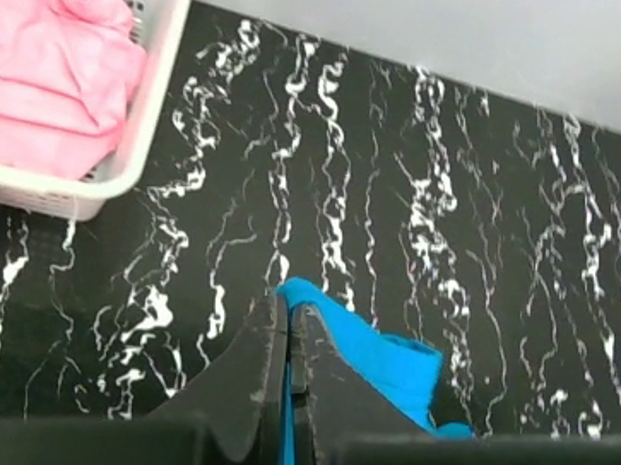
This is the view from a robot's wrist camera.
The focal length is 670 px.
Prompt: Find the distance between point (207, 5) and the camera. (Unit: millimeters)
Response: About 800 mm.

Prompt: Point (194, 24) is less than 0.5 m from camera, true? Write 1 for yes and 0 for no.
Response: 0

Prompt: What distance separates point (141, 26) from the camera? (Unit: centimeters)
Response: About 72.4 cm.

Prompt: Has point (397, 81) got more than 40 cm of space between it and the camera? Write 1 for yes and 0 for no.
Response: 1

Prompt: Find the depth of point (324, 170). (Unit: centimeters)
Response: About 72.3 cm.

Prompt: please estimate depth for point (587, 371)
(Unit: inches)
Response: About 27.3 in.

